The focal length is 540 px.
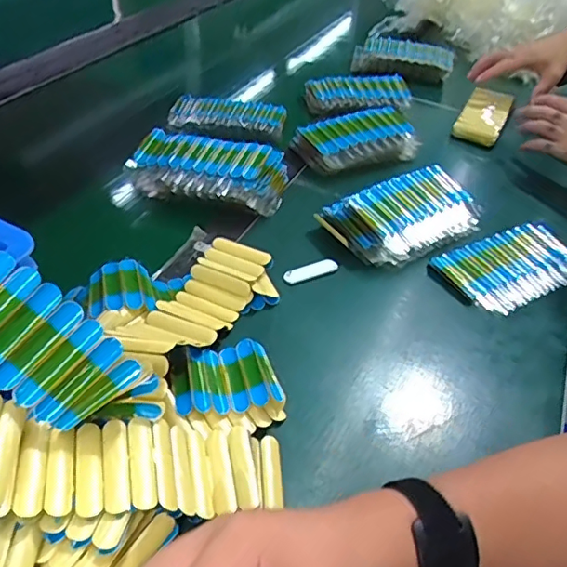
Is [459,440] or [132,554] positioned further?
[459,440]

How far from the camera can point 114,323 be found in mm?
416

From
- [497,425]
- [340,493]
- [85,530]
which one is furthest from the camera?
[497,425]

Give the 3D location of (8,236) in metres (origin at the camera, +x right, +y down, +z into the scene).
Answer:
(-0.173, -0.030, 0.338)

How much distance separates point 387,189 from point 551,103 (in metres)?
0.304

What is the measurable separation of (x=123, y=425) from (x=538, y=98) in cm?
71.1

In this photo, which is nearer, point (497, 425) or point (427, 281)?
point (497, 425)

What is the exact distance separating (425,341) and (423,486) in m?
0.202

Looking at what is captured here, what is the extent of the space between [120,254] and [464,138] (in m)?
1.096

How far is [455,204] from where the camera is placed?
0.612 meters

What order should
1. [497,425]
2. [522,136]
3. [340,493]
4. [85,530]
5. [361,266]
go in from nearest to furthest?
1. [85,530]
2. [340,493]
3. [497,425]
4. [361,266]
5. [522,136]

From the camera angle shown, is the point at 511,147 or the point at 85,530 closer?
the point at 85,530

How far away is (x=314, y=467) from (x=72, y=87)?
1.231 metres

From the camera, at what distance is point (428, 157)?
82.9 cm

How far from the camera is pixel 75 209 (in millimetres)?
1536

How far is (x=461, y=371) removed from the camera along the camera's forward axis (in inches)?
18.83

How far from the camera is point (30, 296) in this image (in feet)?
1.024

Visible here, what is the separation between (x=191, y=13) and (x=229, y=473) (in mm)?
1079

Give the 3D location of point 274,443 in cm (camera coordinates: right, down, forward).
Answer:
(-0.7, 12.1, 40.4)

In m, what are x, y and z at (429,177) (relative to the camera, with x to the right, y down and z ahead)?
(0.173, -0.126, 0.632)

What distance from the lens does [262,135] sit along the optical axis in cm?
73.1

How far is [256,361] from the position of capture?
1.421 feet

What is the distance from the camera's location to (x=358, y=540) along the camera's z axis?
27.9 centimetres
